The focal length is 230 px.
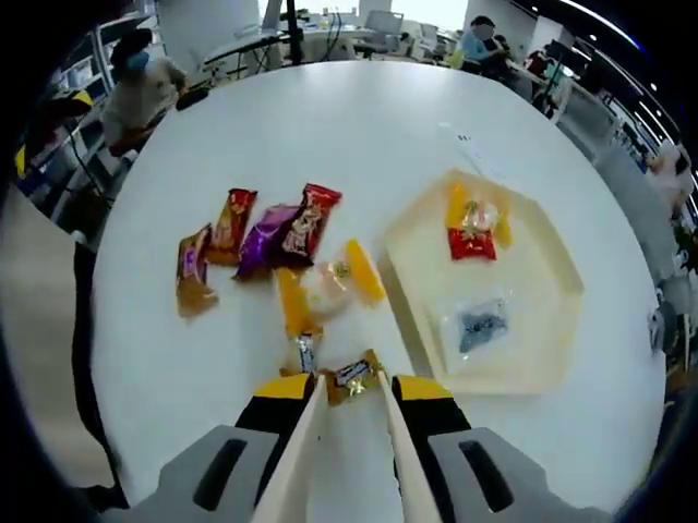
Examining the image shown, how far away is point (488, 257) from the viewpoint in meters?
0.181

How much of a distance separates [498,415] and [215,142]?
47.8 centimetres

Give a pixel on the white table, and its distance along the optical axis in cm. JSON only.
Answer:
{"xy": [327, 131], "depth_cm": 27.1}

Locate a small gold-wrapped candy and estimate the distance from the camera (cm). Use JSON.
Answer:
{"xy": [352, 375], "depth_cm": 14.6}

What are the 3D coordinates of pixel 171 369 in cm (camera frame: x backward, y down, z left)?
(-13.9, 8.7, 15.6)

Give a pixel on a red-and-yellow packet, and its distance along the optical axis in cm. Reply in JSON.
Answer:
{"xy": [474, 232], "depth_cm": 18.9}

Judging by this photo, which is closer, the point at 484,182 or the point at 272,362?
the point at 272,362

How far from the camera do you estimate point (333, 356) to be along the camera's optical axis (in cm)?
15.5

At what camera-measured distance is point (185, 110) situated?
361mm

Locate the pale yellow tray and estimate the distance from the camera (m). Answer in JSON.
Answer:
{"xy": [545, 327], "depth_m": 0.156}

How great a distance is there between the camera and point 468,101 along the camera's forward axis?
0.369m

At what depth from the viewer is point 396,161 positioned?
0.245 meters

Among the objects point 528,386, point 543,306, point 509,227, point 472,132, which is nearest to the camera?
point 528,386

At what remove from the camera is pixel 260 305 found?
0.169 metres

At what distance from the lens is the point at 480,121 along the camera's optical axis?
0.325 metres

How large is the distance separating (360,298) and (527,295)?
158 millimetres

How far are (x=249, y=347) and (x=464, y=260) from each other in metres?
0.189

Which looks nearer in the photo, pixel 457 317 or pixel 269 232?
pixel 457 317

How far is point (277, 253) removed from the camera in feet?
0.564

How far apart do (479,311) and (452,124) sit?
0.315 metres

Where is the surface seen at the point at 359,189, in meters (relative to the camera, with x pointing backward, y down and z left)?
(-0.223, -0.080, -0.007)
